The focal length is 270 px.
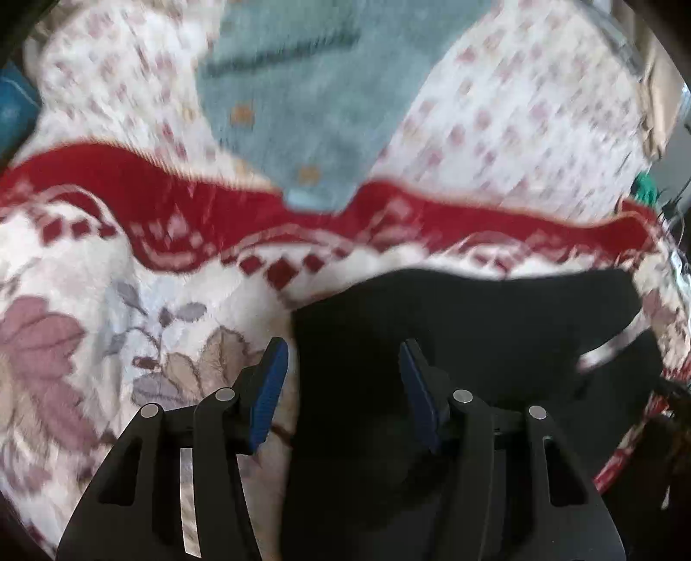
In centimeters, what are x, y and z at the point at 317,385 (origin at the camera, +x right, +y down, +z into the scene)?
(-1.7, 7.0, 17.2)

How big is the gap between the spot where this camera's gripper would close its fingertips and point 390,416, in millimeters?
68

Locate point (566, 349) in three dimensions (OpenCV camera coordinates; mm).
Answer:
(230, 69, 194)

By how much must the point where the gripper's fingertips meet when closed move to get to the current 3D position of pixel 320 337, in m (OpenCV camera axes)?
(-0.016, 0.005, 0.059)

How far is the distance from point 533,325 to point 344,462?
0.204m

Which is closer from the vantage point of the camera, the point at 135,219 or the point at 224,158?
the point at 135,219

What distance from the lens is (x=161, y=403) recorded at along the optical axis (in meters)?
0.152

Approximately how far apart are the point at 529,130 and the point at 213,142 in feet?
1.572

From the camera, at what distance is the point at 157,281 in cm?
21.4

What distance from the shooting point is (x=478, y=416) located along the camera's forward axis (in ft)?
0.212

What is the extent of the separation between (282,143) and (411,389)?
0.935 ft

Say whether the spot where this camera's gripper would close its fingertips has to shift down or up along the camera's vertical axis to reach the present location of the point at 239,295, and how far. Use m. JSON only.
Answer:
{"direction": "up", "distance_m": 0.024}

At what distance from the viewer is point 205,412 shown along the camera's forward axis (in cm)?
6.5

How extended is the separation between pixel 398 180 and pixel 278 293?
22.5 cm

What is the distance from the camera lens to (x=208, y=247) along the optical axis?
9.84 inches

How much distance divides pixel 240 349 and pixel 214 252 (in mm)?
113

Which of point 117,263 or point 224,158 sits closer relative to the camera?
point 117,263

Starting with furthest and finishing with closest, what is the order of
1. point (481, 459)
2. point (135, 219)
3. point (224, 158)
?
1. point (224, 158)
2. point (135, 219)
3. point (481, 459)

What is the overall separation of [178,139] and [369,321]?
0.314 metres

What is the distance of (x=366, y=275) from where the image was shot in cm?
23.3

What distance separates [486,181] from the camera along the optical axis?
344 millimetres

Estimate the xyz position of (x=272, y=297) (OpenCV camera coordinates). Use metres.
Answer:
(-0.057, 0.012, 0.215)

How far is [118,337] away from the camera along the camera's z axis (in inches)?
6.54

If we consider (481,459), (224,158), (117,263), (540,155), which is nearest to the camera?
(481,459)

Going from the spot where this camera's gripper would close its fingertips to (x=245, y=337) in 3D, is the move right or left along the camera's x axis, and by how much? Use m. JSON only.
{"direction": "left", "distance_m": 0.074}

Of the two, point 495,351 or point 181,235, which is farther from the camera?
point 181,235

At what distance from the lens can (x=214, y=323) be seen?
0.197 m
